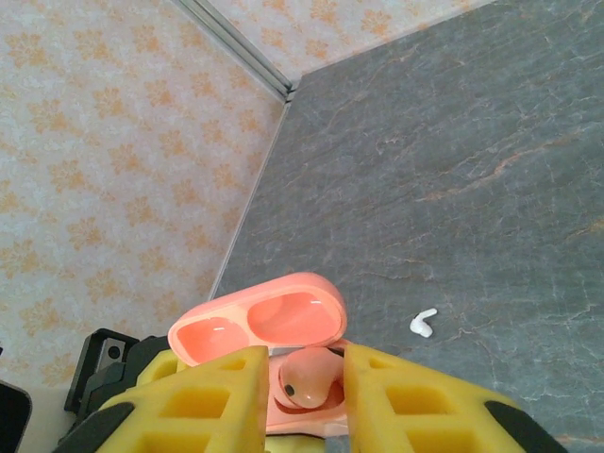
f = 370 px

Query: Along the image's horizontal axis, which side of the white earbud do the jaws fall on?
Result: left
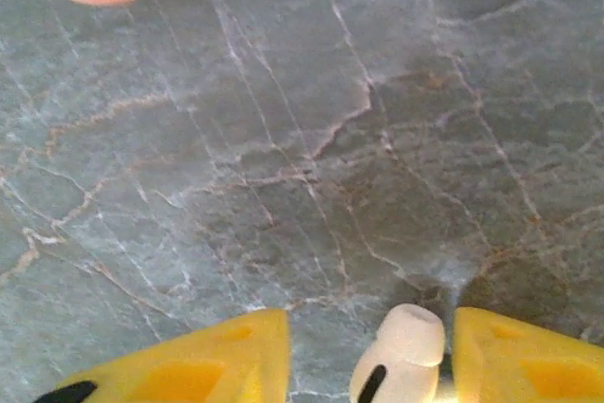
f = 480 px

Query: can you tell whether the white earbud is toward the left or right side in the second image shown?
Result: right
